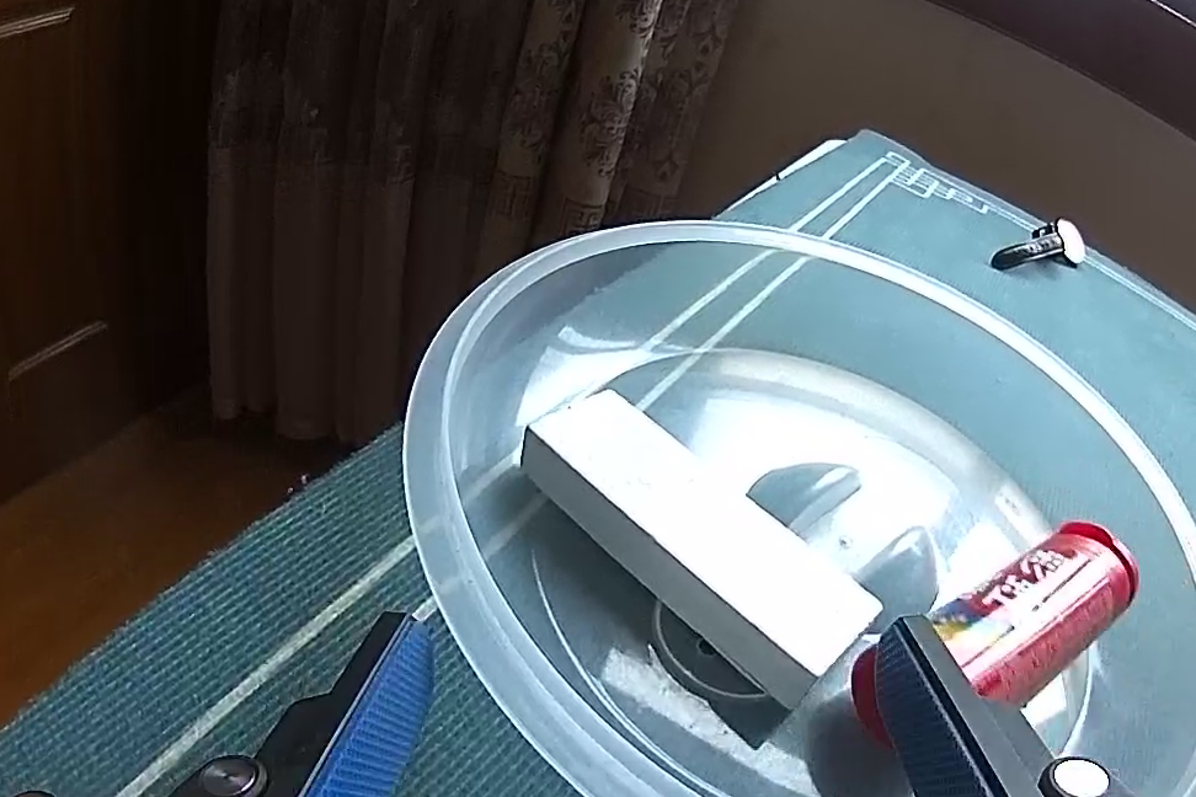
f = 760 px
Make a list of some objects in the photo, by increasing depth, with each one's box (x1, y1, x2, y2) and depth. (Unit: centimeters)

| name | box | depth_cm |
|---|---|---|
| small metal object | [201, 755, 258, 797] | 6.7 |
| red can | [850, 520, 1138, 744] | 14.7 |
| white rectangular box | [519, 390, 881, 706] | 15.2 |
| small metal object | [991, 219, 1086, 271] | 42.5 |

